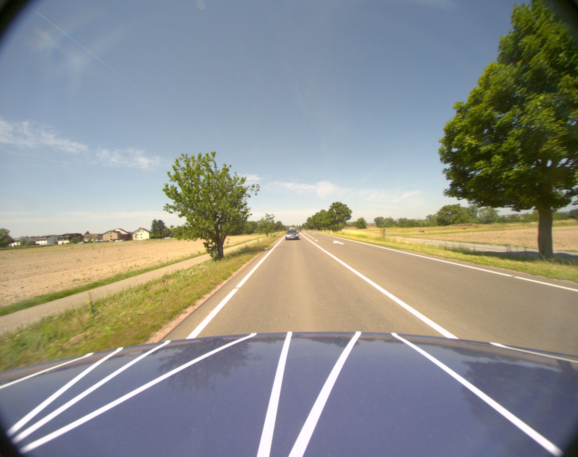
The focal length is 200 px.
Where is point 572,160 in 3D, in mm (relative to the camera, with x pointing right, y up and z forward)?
(10136, 2504, 7290)

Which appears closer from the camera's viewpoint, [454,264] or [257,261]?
[454,264]

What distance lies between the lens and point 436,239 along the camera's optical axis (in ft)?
84.9

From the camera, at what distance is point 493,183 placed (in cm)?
753

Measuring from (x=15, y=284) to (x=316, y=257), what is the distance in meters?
20.4

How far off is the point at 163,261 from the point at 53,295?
1124 cm

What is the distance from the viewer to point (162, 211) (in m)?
14.3

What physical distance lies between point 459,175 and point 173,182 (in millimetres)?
14965

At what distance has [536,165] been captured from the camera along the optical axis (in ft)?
21.2

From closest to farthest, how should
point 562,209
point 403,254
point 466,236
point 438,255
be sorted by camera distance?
point 562,209, point 438,255, point 403,254, point 466,236

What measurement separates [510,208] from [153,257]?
31.5m

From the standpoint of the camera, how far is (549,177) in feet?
21.3

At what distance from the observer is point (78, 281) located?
13844 millimetres

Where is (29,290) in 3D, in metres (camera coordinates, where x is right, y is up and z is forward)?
(-15.30, -3.52, 11.90)

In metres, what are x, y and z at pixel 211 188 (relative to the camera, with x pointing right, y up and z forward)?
(-5.48, 2.98, 14.23)

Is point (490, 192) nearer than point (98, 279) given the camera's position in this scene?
Yes

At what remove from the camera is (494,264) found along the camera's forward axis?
765 centimetres

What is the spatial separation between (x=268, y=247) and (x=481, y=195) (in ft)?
46.5

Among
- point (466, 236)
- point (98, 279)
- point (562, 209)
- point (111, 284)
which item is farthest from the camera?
point (466, 236)

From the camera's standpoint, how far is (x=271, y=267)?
8.94 meters

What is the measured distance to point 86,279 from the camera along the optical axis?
46.3 feet

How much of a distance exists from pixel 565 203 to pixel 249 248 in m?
18.1
